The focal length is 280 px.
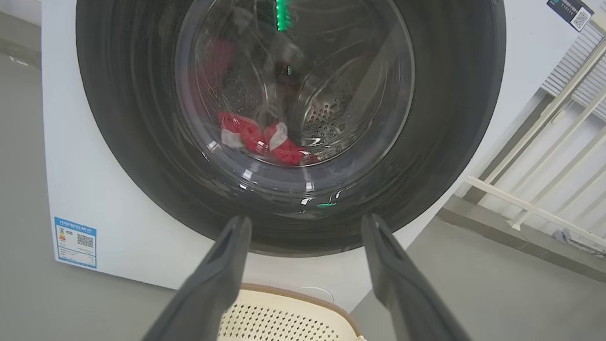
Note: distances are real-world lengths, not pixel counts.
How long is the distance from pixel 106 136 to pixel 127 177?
3.29 inches

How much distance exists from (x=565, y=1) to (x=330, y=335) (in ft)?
2.01

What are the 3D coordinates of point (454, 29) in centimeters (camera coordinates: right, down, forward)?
(16.4, -15.2, 30.0)

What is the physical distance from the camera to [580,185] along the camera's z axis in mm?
1278

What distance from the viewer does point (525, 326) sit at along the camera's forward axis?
936mm

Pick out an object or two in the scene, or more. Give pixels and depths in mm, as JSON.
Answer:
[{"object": "door", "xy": [126, 121], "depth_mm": 345}, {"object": "clothes", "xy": [258, 137], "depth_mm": 482}]

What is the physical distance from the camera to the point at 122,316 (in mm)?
487

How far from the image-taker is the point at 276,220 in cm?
42.5

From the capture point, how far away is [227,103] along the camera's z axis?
1.484ft

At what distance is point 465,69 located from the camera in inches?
12.54

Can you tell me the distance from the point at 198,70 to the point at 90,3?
13.6 centimetres

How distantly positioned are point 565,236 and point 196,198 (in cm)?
189.3

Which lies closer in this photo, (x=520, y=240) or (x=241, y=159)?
(x=241, y=159)

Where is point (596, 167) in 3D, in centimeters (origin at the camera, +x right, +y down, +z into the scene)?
(135.0, -1.7, 122.5)

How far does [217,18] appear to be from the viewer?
0.35 metres

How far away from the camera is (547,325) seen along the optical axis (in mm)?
990

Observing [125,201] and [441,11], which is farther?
[125,201]

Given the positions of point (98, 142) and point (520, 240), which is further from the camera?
point (520, 240)
